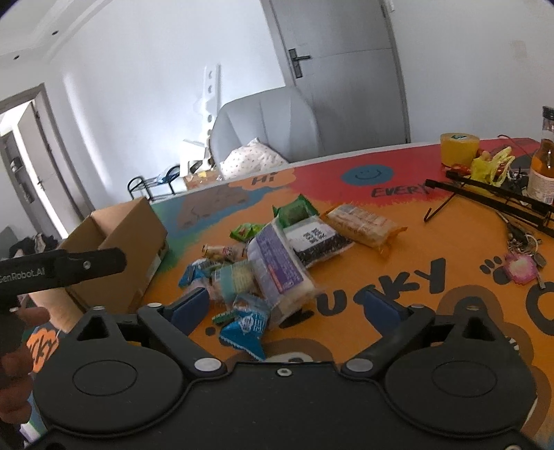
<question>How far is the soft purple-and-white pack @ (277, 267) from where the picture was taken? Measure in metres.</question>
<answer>It's roughly 0.242 metres from the lens.</answer>
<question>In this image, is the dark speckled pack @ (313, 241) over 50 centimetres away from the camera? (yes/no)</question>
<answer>No</answer>
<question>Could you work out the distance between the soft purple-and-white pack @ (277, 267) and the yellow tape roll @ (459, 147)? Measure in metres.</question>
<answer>It's about 0.372 metres.</answer>
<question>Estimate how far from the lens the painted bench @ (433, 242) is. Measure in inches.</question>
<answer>It's 10.3 inches away.</answer>
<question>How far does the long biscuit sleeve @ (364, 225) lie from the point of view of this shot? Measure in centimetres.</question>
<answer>Close to 28.6 centimetres.</answer>
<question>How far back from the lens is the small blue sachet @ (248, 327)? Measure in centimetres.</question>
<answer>The camera is 20.6 centimetres from the small blue sachet @ (248, 327).</answer>
